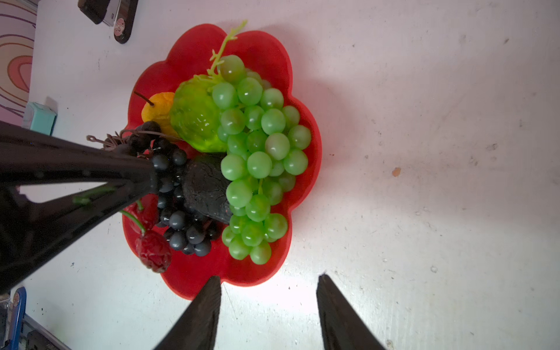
At what distance from the camera does point (194, 174) appear?
Answer:
From the viewpoint of this photo, point (194, 174) is 18.7 cm away.
If you measured straight from point (194, 174) to point (408, 100) with a ruler, what would you get?
Answer:
The vector from point (194, 174) to point (408, 100) has a length of 20.2 cm.
What distance is there between point (335, 29) and point (138, 333)?
Answer:
The real-world distance between point (335, 29) and point (138, 333) is approximately 45.0 cm.
From the camera, how far is point (78, 74)?
Answer:
Judging by eye, point (78, 74) is 40.0 cm from the camera.
Do you think point (138, 333) or point (335, 29) is closer to the camera?
Answer:
Between point (138, 333) and point (335, 29), the one that comes first in depth is point (335, 29).
depth from camera for point (237, 124)
Answer:
The distance between the lens and point (237, 124) is 14.5 cm.
What's the distance from my viewpoint to point (265, 266)?
Answer:
The distance from the camera to point (265, 266) is 16.4 cm.
Tell me if point (408, 100) is nearer to the camera than 10 cm.
Answer:
no
